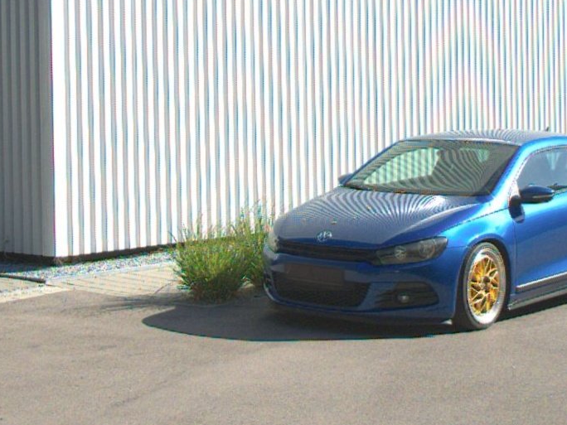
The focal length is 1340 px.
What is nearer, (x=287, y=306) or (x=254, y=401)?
(x=254, y=401)

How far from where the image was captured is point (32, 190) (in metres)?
13.2

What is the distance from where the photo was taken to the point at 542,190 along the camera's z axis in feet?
33.5

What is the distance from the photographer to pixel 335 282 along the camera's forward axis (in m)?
9.58

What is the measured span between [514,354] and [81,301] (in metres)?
4.06

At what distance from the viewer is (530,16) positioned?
1929 centimetres

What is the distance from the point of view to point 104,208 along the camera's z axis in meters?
13.4

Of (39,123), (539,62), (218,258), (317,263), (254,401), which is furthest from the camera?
(539,62)

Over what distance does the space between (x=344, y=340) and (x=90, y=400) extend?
2456 millimetres

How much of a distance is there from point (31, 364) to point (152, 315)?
216 cm

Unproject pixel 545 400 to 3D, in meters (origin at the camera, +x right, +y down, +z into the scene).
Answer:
(1.44, 0.98, 7.45)

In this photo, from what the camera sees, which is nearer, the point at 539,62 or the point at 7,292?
the point at 7,292

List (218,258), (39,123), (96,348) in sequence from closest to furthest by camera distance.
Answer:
(96,348), (218,258), (39,123)

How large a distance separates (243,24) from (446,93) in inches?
155

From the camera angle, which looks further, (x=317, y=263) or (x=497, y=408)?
(x=317, y=263)

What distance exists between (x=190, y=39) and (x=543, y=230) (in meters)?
5.14

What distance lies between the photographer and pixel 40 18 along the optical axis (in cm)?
1296

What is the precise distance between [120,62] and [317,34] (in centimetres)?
308

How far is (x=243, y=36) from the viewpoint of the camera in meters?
14.8

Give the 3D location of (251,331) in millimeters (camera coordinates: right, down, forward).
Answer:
(-231, 815, 9726)

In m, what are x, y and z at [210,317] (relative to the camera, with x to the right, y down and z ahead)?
(-0.56, 0.76, 10.28)

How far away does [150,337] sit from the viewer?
953cm

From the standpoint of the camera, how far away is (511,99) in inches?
746
